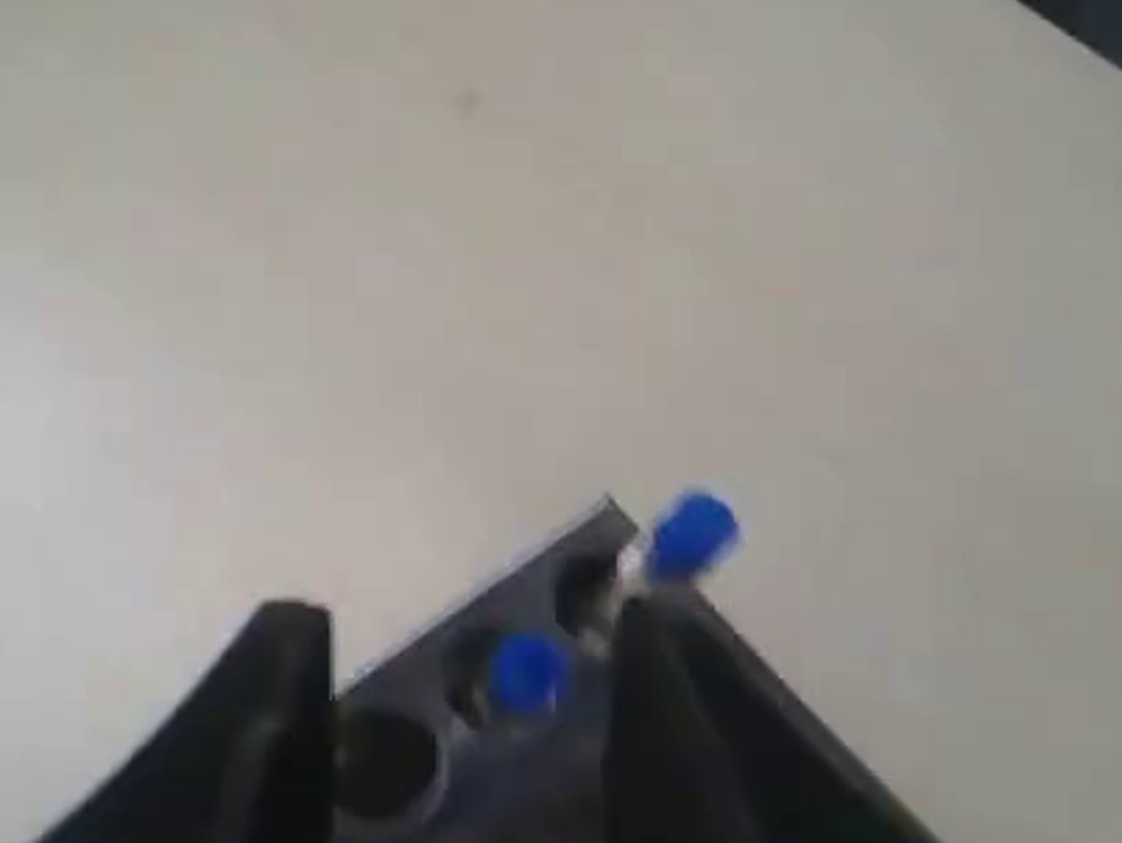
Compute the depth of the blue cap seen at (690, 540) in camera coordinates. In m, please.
0.234
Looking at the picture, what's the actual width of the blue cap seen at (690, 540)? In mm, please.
12
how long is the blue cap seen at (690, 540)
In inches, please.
0.7
